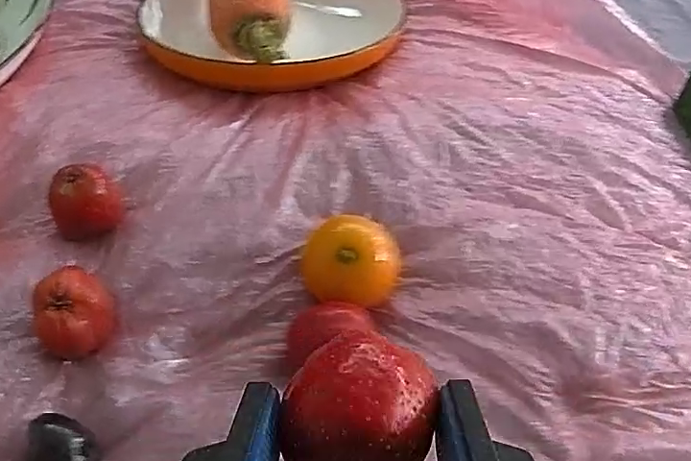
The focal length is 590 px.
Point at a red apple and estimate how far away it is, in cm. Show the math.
Position in the image: (346, 316)
Edges: (286, 347), (363, 309)
Size in pixels = sqrt((363 - 286)**2 + (347 - 309)**2) = 86 px
True size ~ 3.0 cm
Distance from the camera = focal length * true size / size in pixels = 590 * 3.0 / 86 = 20.6 cm
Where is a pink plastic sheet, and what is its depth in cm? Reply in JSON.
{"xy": [581, 277], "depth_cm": 23.6}
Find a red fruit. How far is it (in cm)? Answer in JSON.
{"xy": [357, 428], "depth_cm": 10.6}
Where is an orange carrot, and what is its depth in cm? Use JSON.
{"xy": [250, 4], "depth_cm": 30.1}
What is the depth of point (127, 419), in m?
0.181
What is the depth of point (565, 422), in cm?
19.3
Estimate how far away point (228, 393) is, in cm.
19.3
